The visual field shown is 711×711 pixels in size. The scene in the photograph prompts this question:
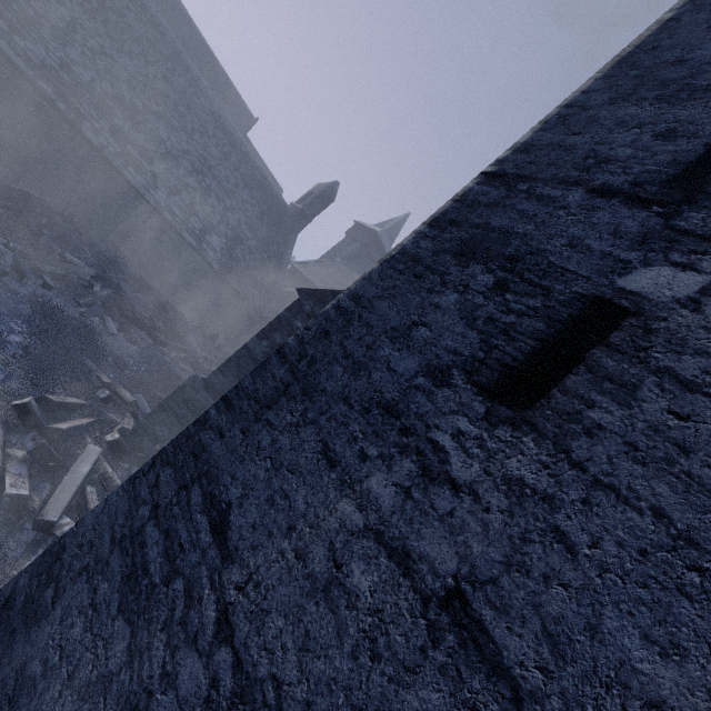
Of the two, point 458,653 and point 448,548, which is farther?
point 448,548

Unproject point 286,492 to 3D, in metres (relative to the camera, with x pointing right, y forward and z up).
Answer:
(-0.43, 2.19, -0.84)

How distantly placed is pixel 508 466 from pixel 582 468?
0.30 meters

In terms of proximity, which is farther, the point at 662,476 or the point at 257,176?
the point at 257,176

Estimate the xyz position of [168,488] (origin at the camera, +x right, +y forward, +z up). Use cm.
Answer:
(-141, 269, -100)

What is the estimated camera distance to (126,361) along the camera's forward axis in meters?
9.79

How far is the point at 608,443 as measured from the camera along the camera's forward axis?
1573 mm

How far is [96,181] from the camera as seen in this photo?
48.4 ft

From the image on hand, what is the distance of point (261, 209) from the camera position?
74.3 feet

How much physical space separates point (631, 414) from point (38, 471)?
6.73 meters

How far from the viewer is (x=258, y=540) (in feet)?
6.84

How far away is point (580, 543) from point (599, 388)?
2.37 feet

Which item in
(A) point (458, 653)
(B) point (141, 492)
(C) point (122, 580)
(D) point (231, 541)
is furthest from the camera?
(B) point (141, 492)

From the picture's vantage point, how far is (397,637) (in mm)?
1517

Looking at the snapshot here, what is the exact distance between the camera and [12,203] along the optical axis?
10.2m

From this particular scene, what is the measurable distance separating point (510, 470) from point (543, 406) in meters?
0.37

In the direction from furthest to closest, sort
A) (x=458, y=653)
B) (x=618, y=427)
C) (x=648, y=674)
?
1. (x=618, y=427)
2. (x=458, y=653)
3. (x=648, y=674)

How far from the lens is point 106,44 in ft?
49.2

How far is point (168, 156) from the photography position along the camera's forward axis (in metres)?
17.0

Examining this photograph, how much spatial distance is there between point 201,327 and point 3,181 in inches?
336

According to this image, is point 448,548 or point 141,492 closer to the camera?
point 448,548

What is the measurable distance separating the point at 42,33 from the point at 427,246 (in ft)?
62.1

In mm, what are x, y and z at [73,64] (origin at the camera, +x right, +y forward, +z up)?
(-10880, 13734, 11224)
